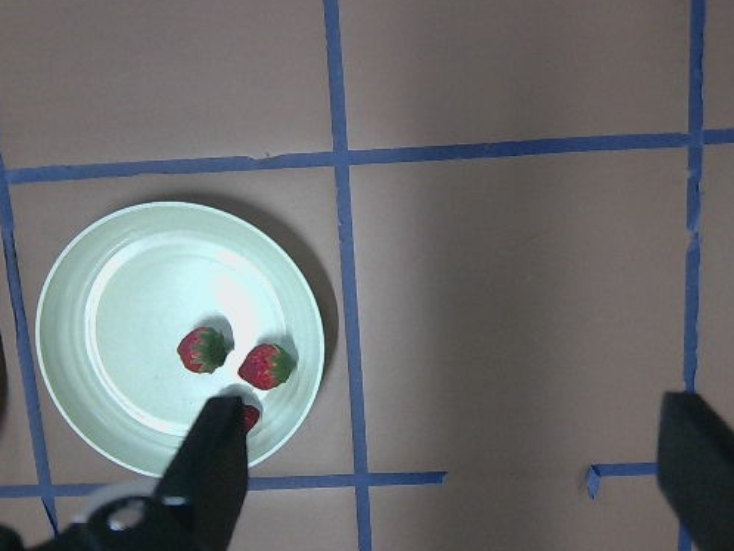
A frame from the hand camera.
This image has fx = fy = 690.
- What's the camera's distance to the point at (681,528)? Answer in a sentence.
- The distance between the lens and the point at (681,528) is 508 millimeters.
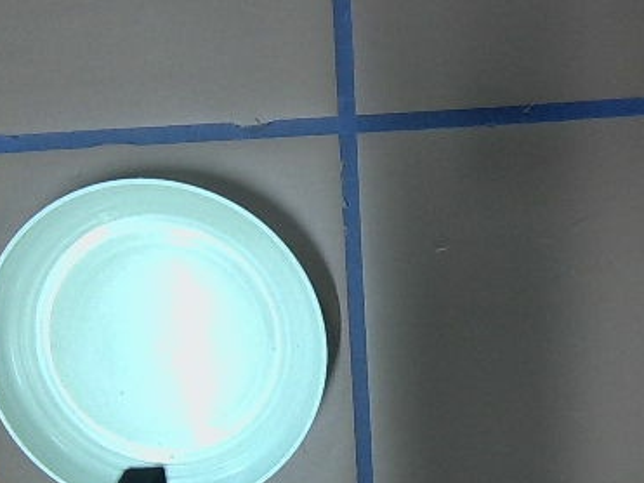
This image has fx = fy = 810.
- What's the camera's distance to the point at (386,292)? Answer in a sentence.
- The distance between the lens and the point at (386,292) is 469 millimeters.
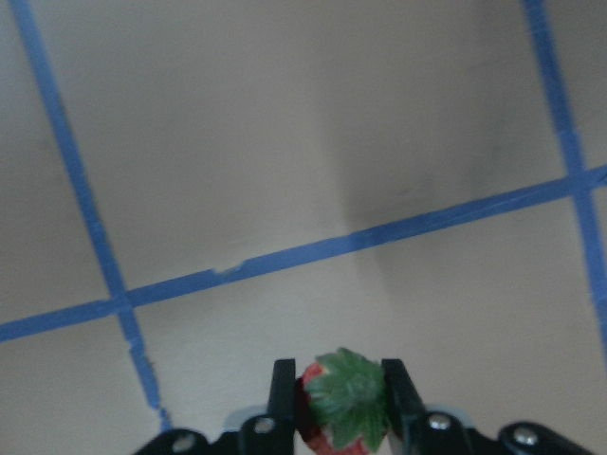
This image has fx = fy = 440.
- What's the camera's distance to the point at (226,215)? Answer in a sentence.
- The distance between the lens and the point at (226,215) is 227 millimeters.
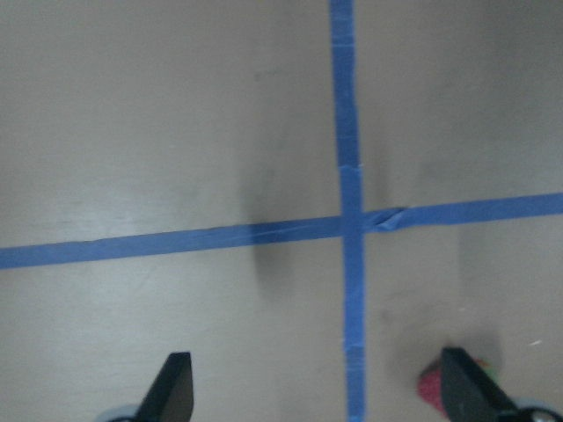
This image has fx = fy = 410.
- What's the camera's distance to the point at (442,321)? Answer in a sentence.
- The distance between the lens and the point at (442,321) is 196 millimeters.
